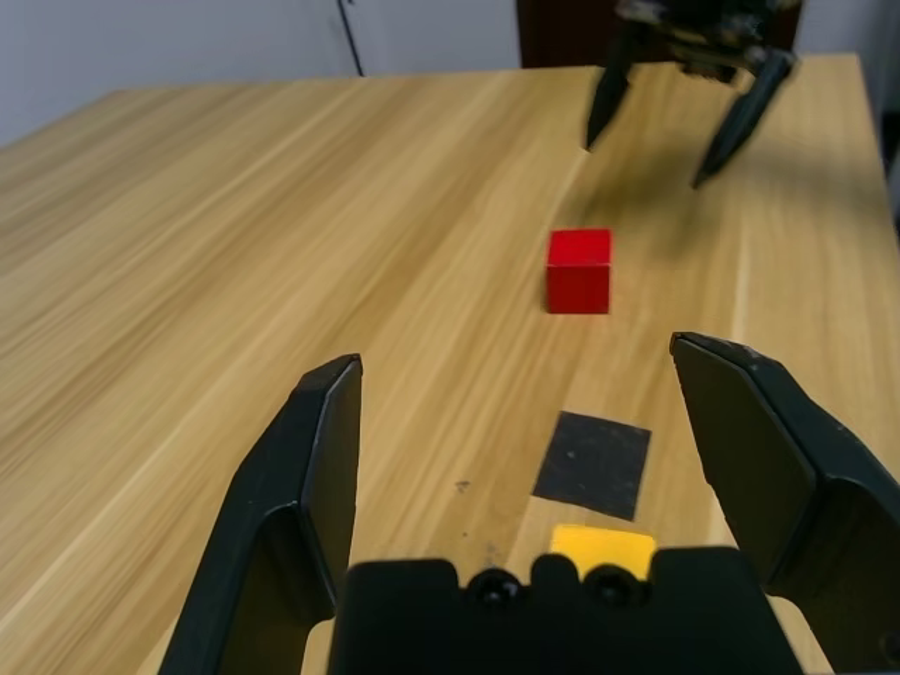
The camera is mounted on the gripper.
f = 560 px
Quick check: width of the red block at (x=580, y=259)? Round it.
4 cm
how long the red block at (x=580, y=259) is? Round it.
5 cm
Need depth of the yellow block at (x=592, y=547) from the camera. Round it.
21 cm
